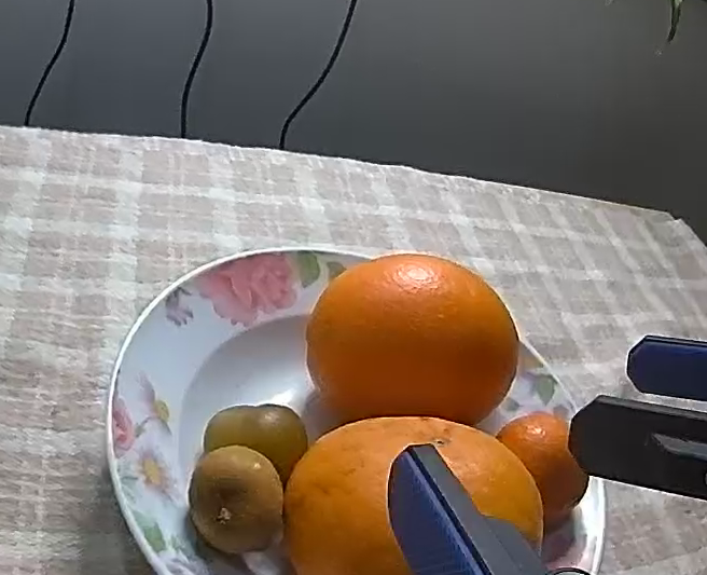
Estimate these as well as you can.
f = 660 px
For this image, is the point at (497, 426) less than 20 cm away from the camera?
No

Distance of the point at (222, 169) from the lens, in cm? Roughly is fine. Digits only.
36

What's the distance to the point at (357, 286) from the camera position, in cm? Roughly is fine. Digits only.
23

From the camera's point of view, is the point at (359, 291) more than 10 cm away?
Yes

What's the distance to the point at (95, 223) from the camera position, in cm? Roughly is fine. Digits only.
29

